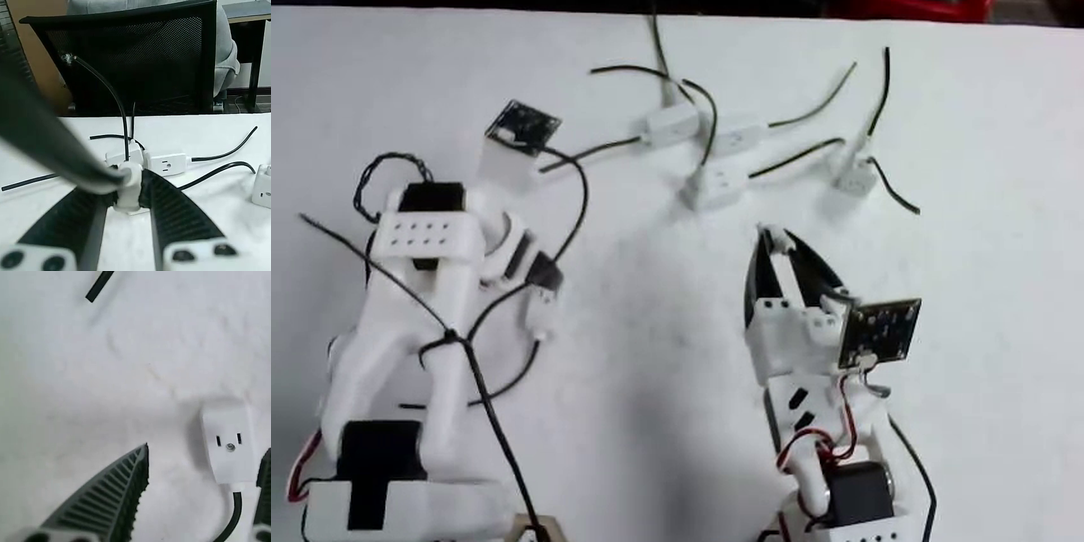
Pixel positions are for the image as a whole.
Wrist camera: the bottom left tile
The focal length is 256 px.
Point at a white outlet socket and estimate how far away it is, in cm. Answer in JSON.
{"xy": [228, 440], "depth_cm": 15.3}
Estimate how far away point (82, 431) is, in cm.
16.5
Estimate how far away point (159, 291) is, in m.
0.139
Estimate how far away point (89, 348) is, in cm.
15.1
